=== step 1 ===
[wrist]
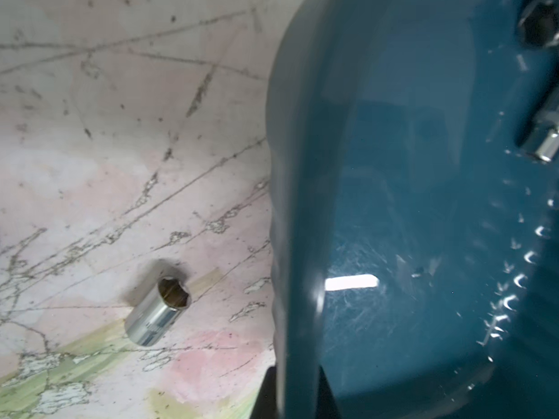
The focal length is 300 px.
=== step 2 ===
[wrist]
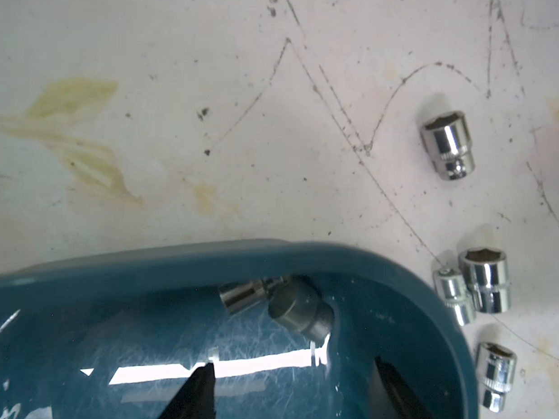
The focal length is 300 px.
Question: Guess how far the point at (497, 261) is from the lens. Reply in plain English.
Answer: The distance from the camera to the point at (497, 261) comes out to 13.8 centimeters.

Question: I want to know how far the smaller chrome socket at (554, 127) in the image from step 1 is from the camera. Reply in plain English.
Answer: The distance from the camera to the smaller chrome socket at (554, 127) in the image from step 1 is 11.1 centimeters.

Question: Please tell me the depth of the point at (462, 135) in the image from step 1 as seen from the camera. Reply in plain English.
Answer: The point at (462, 135) in the image from step 1 sits 11.6 centimeters from the camera.

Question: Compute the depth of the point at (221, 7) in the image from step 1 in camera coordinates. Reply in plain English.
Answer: The point at (221, 7) in the image from step 1 is at a depth of 9.4 centimeters.

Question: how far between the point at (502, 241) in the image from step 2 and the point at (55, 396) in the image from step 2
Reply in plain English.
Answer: A straight line from the point at (502, 241) in the image from step 2 to the point at (55, 396) in the image from step 2 would be 21.5 centimeters long.

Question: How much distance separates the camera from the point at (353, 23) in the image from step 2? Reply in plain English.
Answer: The point at (353, 23) in the image from step 2 lies at roughly 12.9 centimeters from the camera.

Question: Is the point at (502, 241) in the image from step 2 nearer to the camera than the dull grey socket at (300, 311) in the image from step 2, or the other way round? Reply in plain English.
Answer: When the dull grey socket at (300, 311) in the image from step 2 and the point at (502, 241) in the image from step 2 are compared by distance to the camera, the closer is the dull grey socket at (300, 311) in the image from step 2.

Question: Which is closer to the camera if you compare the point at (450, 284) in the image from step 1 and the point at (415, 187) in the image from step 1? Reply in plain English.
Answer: In the depth comparison of the point at (450, 284) in the image from step 1 and the point at (415, 187) in the image from step 1, the closer one is the point at (415, 187) in the image from step 1.

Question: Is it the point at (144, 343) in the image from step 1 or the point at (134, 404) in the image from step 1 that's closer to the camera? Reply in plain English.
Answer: Of the point at (144, 343) in the image from step 1 and the point at (134, 404) in the image from step 1, the one in front from the camera's view is the point at (144, 343) in the image from step 1.

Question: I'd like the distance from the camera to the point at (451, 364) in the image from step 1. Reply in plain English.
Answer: The point at (451, 364) in the image from step 1 appears at a camera distance of 18.3 centimeters.

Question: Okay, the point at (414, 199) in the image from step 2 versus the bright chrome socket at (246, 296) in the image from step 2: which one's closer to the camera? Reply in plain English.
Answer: From the camera's viewpoint, the closer of the point at (414, 199) in the image from step 2 and the bright chrome socket at (246, 296) in the image from step 2 is the bright chrome socket at (246, 296) in the image from step 2.

